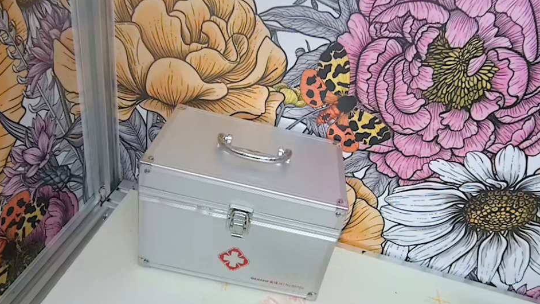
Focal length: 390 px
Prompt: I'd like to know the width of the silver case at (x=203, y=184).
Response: Roughly 249mm

